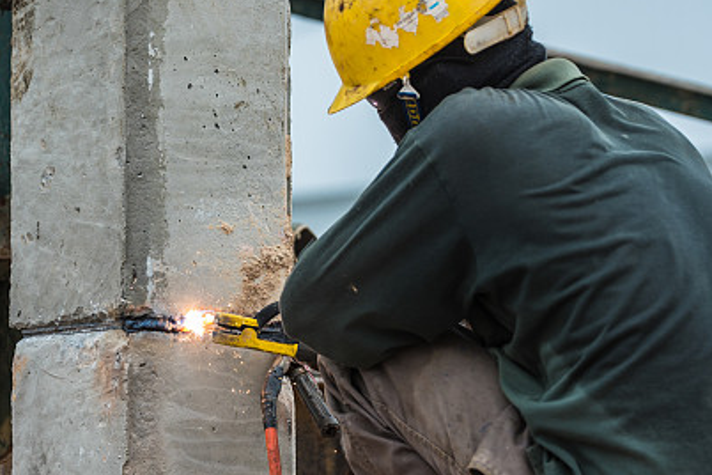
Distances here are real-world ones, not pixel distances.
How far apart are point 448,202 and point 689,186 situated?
1.56ft

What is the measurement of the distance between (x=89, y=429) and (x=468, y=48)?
4.20 ft

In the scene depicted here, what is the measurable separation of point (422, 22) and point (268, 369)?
1015 mm

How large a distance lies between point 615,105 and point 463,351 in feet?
1.95

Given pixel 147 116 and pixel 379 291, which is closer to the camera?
pixel 379 291

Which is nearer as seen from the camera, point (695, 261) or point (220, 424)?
point (695, 261)

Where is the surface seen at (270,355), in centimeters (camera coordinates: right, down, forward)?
(-22, 30, 372)

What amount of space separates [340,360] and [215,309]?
1.94 feet

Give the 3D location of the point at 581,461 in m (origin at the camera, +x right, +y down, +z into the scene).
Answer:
(0.42, 0.42, 2.80)

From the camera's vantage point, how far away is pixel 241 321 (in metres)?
3.59

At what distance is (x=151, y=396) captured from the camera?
3510 millimetres

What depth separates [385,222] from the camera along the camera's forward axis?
9.54ft

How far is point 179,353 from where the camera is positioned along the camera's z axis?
3.57 m

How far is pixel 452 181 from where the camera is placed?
9.36ft

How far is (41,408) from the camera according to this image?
3643 millimetres

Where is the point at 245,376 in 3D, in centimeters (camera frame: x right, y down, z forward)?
(-28, 35, 367)

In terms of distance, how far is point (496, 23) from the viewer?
3219 mm

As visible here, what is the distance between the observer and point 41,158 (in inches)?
146

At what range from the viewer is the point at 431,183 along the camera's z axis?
2.87 meters

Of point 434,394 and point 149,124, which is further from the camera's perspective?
point 149,124

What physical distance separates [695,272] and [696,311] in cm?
8
